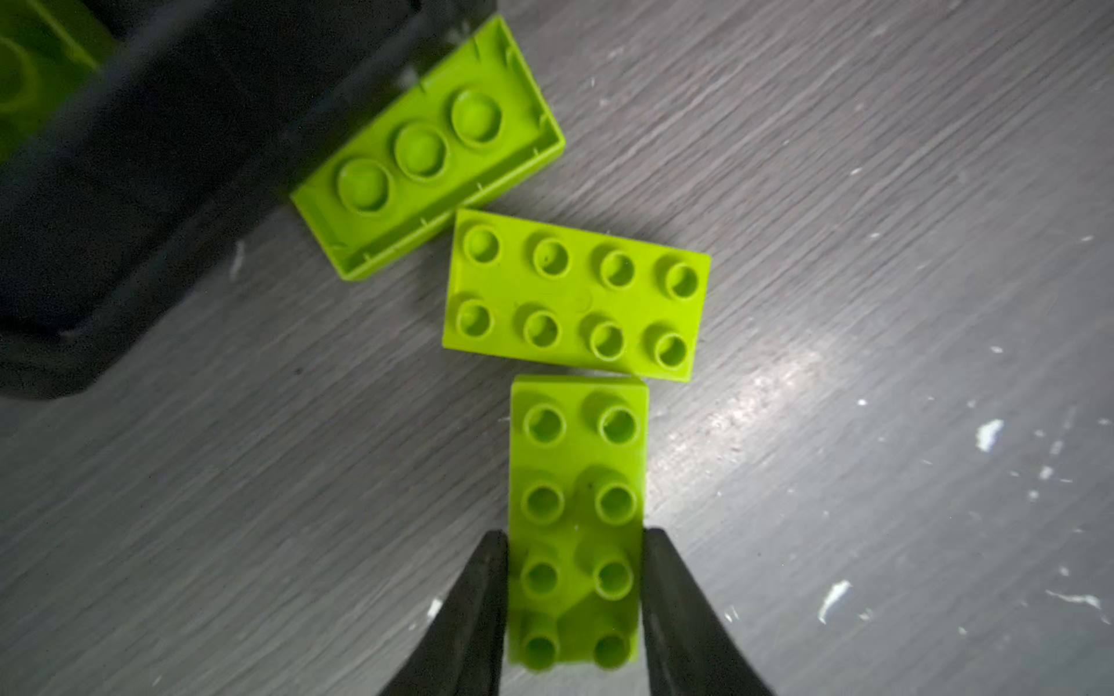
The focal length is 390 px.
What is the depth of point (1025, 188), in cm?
12.5
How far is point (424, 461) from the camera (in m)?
0.117
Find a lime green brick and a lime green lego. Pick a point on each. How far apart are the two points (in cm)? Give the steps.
Lime green brick: at (559, 296), depth: about 9.5 cm
Lime green lego: at (466, 134), depth: about 9.8 cm
Difference in the image plane: about 4.5 cm
Depth difference = 9.8 - 9.5 = 0.3 cm
Distance = sqrt(difference in the image plane^2 + depth difference^2) = sqrt(4.5^2 + 0.3^2) = 4.5 cm
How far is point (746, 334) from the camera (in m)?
0.122
